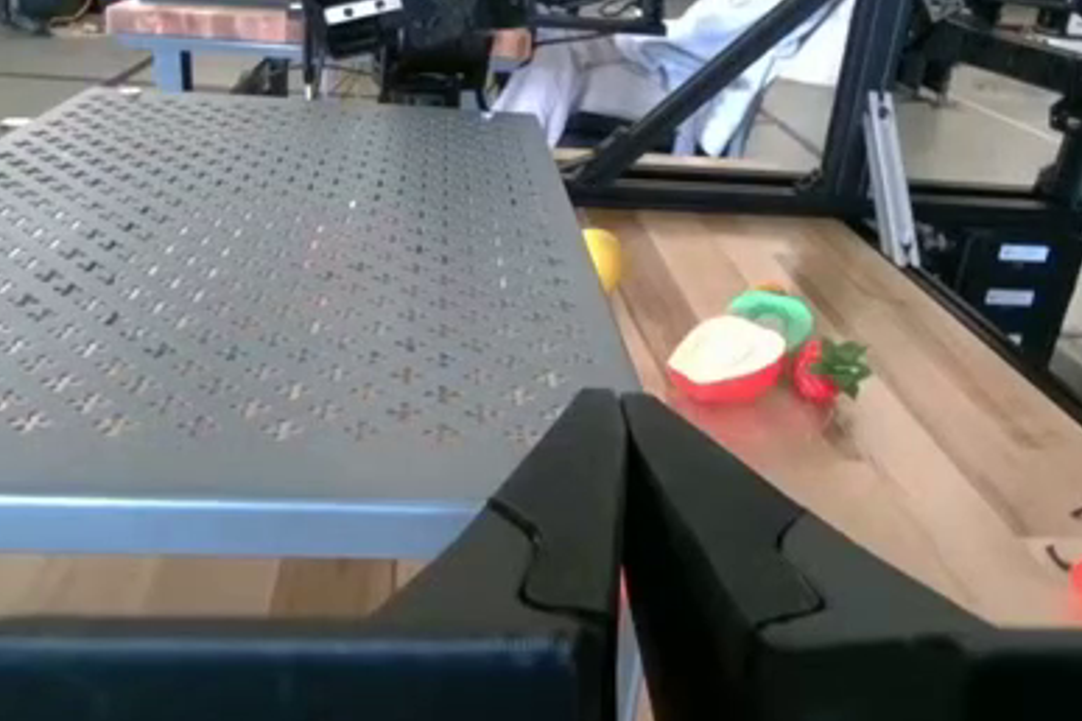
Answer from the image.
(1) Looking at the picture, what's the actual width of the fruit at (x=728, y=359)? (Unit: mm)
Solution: Somewhere near 60 mm.
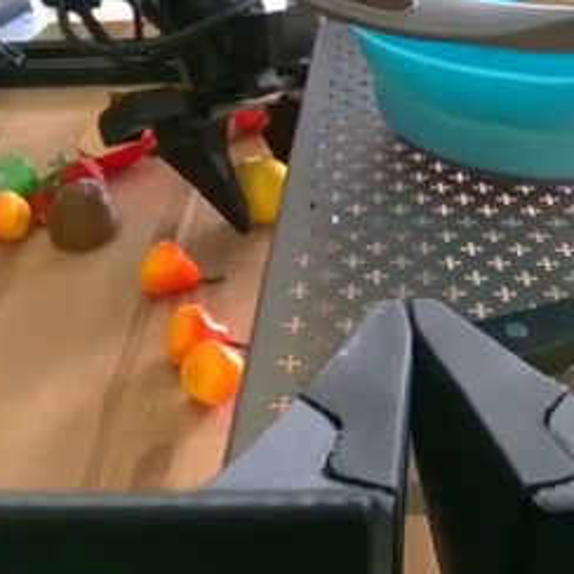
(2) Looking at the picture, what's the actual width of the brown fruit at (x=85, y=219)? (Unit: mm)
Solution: Somewhere near 41 mm.
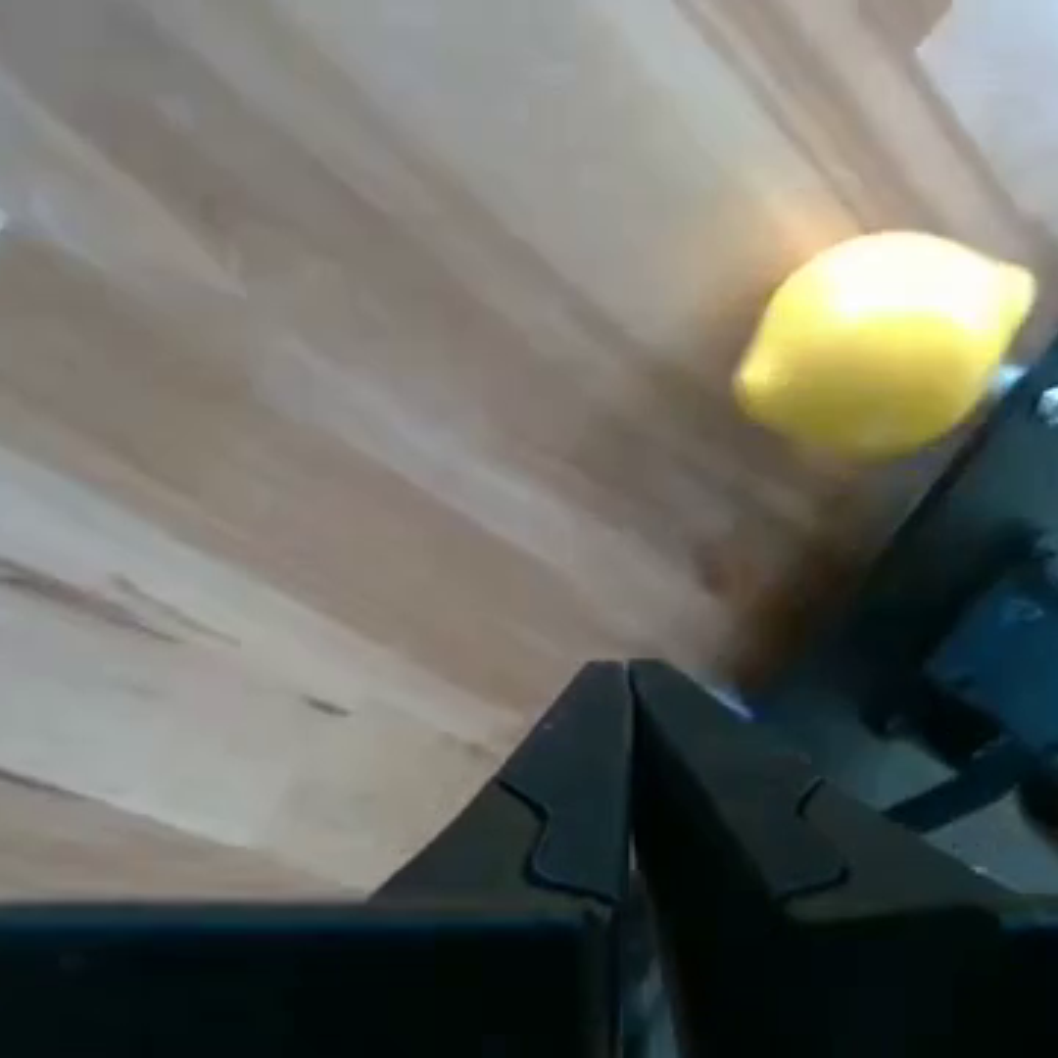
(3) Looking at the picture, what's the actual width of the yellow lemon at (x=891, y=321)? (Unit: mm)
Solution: Somewhere near 46 mm.
